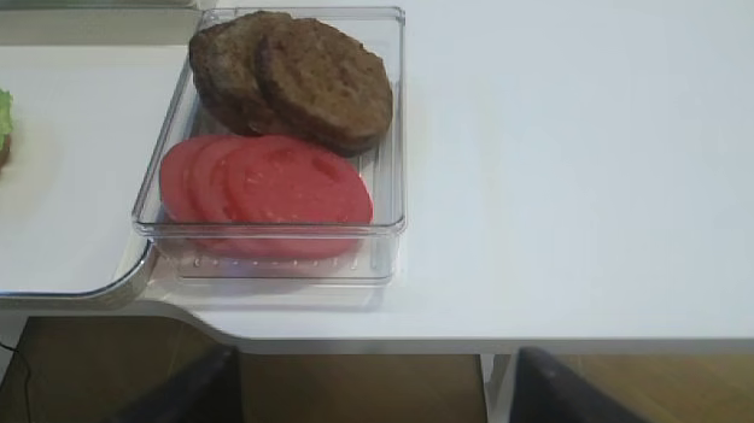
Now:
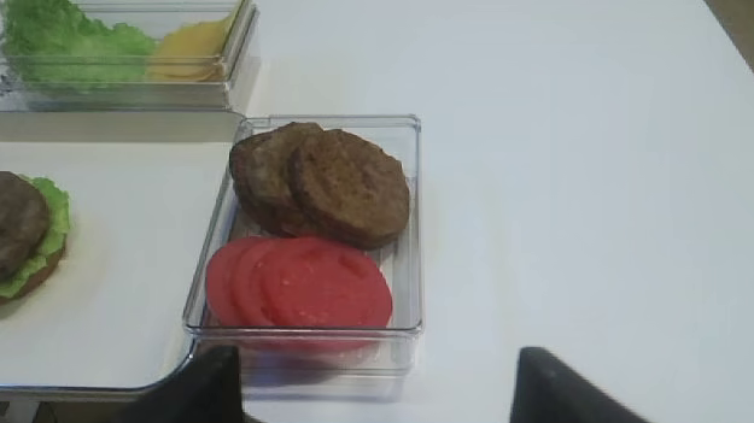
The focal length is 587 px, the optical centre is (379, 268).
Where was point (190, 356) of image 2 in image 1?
[144, 258]
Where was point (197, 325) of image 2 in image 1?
[149, 222]
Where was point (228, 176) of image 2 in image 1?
[187, 70]
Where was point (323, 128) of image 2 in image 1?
[295, 17]
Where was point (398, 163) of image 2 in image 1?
[380, 60]
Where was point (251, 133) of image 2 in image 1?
[214, 23]
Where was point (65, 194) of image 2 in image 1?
[7, 94]
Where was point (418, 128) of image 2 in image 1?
[402, 20]
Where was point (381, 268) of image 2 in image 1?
[360, 174]
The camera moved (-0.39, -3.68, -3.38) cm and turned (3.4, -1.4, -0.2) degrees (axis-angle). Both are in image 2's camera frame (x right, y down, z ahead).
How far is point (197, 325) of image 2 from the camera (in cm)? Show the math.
Match in image 1: (149, 222)
Lens distortion: small
Corrected for the turn = (149, 222) rotated by (-3.4, 1.4, 0.2) degrees = (166, 256)
Parallax in y = 256 - 325 = -69 px
Pixels from centre = 256 - 268 = -12 px
Depth = (focal length · move down - pixels from centre · move ahead) / parallax = (587 · (-3.68) - (-12) · (-3.38)) / (-69) = (-2160.16 - 40.56) / (-69) = -2200.72 / (-69) = 31.9 cm
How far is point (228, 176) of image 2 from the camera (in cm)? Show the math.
Match in image 1: (187, 70)
Lens distortion: small
Corrected for the turn = (187, 70) rotated by (-3.4, 1.4, 0.2) degrees = (207, 109)
Parallax in y = 109 - 176 = -67 px
Pixels from centre = 109 - 268 = -159 px
Depth = (focal length · move down - pixels from centre · move ahead) / parallax = (587 · (-3.68) - (-159) · (-3.38)) / (-67) = (-2160.16 - 537.42) / (-67) = -2697.58 / (-67) = 40.3 cm
